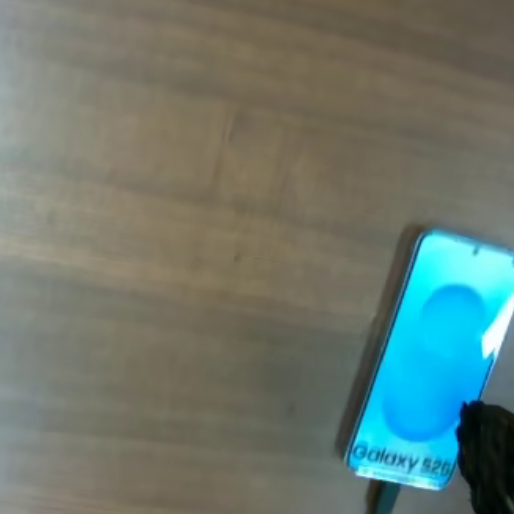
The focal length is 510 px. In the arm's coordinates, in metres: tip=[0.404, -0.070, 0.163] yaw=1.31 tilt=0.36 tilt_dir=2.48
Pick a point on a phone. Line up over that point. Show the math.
Phone: at (467, 275)
Going straight down, the gripper lands at: (179, 271)
Gap right in the image: about 0.160 m
Gap up in the image: about -0.003 m
Image right, in the arm's axes = (cos(yaw), sin(yaw)) = (cos(1.31), sin(1.31)) = (0.258, 0.966)
Image up, in the arm's axes = (-sin(yaw), cos(yaw)) = (-0.966, 0.258)
Move = gap right * image right + gap up * image up = 0.160 * (0.258, 0.966) + (-0.003) * (-0.966, 0.258) = (0.044, 0.154) m
Goal = tip + move = (0.404, -0.070) + (0.044, 0.154) = (0.448, 0.084) m
Length of the move = sqrt(0.044^2 + 0.154^2) = 0.160 m
Lined up to begin with (within 0.02 m)? 0.160 >= 0.02, so no
